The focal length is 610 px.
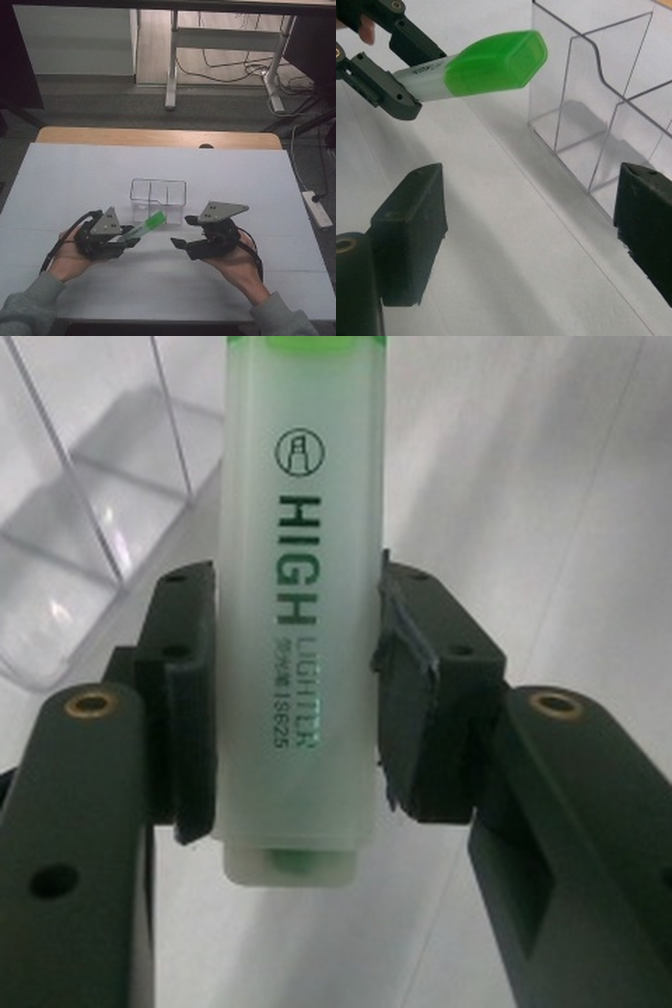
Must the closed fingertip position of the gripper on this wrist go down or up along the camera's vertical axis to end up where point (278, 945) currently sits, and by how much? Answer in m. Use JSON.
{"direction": "down", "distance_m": 0.071}

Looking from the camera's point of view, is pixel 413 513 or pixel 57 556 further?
pixel 413 513

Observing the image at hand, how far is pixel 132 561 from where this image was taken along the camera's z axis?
0.194 meters

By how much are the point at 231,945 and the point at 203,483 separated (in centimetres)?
15.2

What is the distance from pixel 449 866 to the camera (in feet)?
0.515

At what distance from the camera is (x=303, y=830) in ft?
0.264

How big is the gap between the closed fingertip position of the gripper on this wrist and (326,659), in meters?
0.029

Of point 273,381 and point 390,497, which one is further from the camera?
point 390,497

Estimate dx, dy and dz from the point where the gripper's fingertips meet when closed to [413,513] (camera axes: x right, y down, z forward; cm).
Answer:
(3.5, -4.8, 9.9)

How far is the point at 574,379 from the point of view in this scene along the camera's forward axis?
9.40 inches

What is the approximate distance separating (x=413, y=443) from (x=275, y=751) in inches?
6.77

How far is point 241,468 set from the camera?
79 mm

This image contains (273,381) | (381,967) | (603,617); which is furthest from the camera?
(603,617)

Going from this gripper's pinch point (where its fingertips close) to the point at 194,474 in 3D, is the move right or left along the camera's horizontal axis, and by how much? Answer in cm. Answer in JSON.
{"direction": "left", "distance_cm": 3.9}

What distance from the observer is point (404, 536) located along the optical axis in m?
0.202

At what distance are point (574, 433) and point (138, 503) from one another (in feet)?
0.504

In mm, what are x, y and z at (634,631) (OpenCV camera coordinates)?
(85, -12, 188)

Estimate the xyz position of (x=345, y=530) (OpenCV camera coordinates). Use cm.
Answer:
(0.1, -1.9, 8.2)

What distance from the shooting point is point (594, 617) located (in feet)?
0.624

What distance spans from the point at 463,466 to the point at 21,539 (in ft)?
0.484

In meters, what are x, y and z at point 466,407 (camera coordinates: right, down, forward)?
(0.047, -0.097, 0.231)

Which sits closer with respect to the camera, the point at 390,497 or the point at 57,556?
the point at 57,556

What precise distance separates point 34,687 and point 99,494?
0.202ft

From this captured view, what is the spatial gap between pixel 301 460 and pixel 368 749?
39 millimetres

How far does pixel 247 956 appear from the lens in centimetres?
14.5

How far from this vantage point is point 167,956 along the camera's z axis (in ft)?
0.472

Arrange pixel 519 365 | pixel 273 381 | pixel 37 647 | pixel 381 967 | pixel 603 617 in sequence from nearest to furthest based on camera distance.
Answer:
pixel 273 381 → pixel 381 967 → pixel 37 647 → pixel 603 617 → pixel 519 365
